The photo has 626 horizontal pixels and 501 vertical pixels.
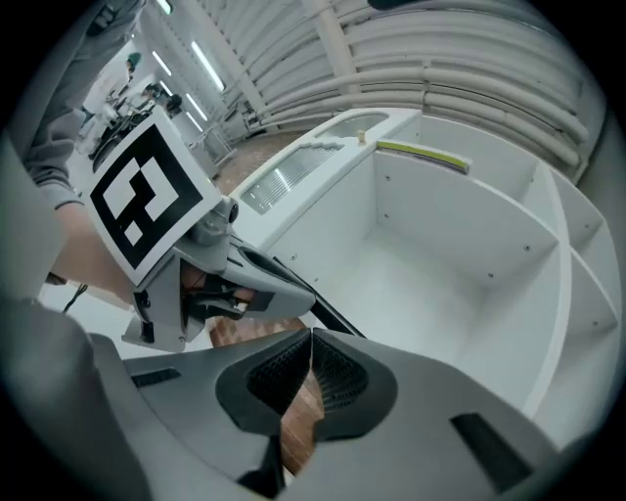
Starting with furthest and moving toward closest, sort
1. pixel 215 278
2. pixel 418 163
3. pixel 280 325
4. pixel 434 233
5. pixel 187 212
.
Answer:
pixel 280 325
pixel 434 233
pixel 418 163
pixel 215 278
pixel 187 212

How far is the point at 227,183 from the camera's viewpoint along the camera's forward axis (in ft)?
4.946

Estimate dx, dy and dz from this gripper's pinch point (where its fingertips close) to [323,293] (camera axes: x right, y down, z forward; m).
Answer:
(0.034, 0.062, 0.304)

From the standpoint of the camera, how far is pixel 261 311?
0.353 feet

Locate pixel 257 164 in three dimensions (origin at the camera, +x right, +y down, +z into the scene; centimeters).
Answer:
(-60.7, -94.9, 140.5)

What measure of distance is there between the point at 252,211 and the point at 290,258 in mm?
122

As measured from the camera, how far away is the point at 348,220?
338mm

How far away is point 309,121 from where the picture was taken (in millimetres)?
1398

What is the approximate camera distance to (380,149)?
0.851ft

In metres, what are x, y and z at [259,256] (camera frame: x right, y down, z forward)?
(-0.055, 0.004, 0.146)

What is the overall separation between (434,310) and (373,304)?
0.156 meters

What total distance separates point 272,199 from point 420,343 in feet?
1.513

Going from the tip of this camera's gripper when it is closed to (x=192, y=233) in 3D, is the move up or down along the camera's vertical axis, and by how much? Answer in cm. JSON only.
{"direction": "up", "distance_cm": 6.4}

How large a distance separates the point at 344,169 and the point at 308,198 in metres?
0.091

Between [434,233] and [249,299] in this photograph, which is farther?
[434,233]

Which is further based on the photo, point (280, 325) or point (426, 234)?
point (280, 325)

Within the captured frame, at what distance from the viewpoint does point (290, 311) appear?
12.8 centimetres

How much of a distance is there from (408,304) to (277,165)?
0.508m

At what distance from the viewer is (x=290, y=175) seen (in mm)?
317

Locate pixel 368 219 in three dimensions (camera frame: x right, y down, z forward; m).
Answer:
(0.156, -0.095, 0.405)

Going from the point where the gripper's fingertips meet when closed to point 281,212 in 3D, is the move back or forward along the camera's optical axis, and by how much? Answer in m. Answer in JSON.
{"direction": "forward", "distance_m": 0.129}

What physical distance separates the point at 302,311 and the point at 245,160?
2.231m

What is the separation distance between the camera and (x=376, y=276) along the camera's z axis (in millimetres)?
381

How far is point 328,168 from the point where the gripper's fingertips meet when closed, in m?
0.258

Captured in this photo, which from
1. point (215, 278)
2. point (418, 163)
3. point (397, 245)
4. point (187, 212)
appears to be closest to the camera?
point (187, 212)

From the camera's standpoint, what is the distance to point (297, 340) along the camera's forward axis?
0.299 feet
